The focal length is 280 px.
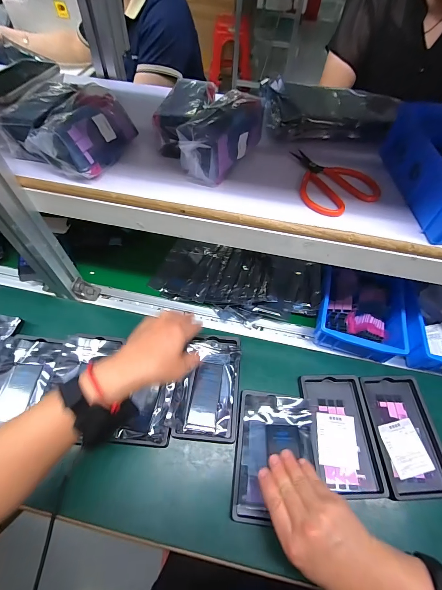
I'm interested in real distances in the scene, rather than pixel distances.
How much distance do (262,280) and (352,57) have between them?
2.245 feet

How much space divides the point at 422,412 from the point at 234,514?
0.315m

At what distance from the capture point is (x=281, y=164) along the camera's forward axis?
1.278ft

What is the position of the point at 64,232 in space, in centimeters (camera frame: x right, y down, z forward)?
(-30.6, -12.2, 55.2)

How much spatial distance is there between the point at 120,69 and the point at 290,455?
701 mm

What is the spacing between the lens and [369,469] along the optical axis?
391 mm

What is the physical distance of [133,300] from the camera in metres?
0.536

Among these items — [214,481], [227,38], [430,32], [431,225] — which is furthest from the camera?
[227,38]

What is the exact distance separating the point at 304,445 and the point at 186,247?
0.418 m

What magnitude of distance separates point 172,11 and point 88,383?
0.924m

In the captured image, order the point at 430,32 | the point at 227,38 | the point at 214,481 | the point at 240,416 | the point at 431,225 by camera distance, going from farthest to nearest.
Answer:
1. the point at 227,38
2. the point at 430,32
3. the point at 240,416
4. the point at 214,481
5. the point at 431,225

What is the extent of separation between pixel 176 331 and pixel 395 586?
32.7cm

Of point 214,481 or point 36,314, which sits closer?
point 214,481

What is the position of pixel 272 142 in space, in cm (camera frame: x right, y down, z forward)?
(7.4, -22.1, 40.9)

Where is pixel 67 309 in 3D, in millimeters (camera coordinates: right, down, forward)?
(-291, 27, 535)

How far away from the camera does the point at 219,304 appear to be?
0.513m

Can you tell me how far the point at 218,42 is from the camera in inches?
85.14

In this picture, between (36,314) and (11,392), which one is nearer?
(11,392)

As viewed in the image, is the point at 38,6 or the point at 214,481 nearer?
the point at 214,481

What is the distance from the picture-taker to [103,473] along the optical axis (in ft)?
1.209

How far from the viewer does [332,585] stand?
0.263 meters

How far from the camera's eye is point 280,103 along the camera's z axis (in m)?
0.426

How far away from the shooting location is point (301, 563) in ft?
0.895
